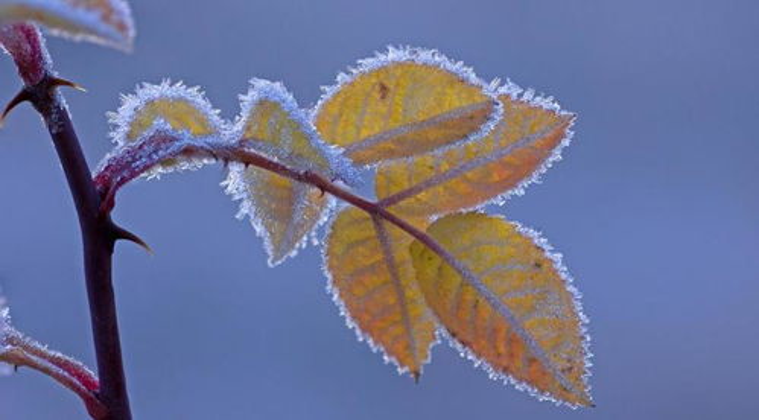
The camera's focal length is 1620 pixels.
Q1. camera to the frost-covered leaf at <507, 303> distance pls
Answer in millimetres.
A1. 217mm.

Q2. The surface at <505, 282>: less than 300mm from camera? Answer yes or no.
A2. yes

Q3. Estimate depth: the surface at <244, 142>. Answer in millimetres.
A3. Estimated at 207mm.

Q4. Estimate the distance between the camera and the surface at <425, 166>. Answer in millimetres.
A4. That's 229mm.

Q5. Along the viewing direction, how far away is the surface at <41, 69> in millimetres?
A5. 201mm.

Q6. Give the 3D distance separating the surface at <244, 142> and the frost-covered leaf at <507, 303>. Answer in millimetres.
A6. Estimated: 42mm.

Q7. Distance from the surface at <41, 69> to the surface at <505, 282> in millimetres?
A7. Close to 67mm.

